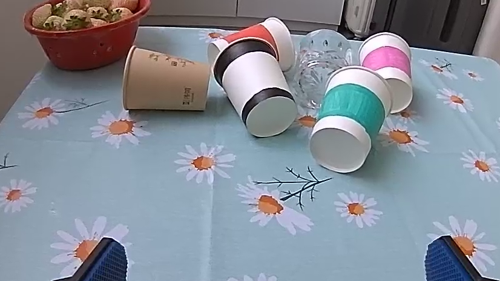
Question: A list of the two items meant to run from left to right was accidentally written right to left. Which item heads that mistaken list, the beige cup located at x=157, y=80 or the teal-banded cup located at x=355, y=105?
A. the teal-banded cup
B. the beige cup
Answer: A

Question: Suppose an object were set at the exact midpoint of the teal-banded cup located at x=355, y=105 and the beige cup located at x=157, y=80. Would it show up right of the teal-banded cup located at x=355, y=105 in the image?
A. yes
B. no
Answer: B

